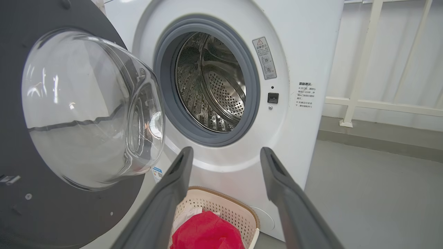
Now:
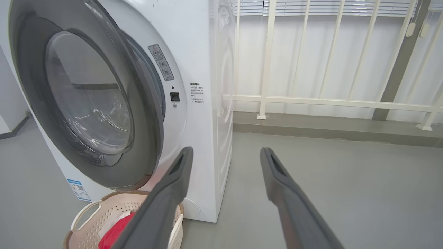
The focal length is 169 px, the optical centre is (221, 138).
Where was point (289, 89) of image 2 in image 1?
[389, 92]
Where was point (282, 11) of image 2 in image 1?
out of view
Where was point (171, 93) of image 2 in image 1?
[269, 94]
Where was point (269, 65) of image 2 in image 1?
[366, 62]
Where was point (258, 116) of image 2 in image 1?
[342, 122]
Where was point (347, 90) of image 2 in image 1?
out of view
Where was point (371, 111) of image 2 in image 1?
out of view
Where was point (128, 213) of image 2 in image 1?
[200, 210]
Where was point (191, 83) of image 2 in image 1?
[300, 83]
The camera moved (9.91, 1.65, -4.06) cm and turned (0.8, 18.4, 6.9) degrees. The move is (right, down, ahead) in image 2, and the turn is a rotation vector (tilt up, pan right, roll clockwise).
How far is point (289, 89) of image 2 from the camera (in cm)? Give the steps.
Same point in image 1: (389, 92)
Lens distortion: too large to triangulate
Depth by eye ≈ 136.8 cm
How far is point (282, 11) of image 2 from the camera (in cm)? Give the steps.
Same point in image 1: out of view, so can't triangulate
Depth by eye ≈ 108.3 cm
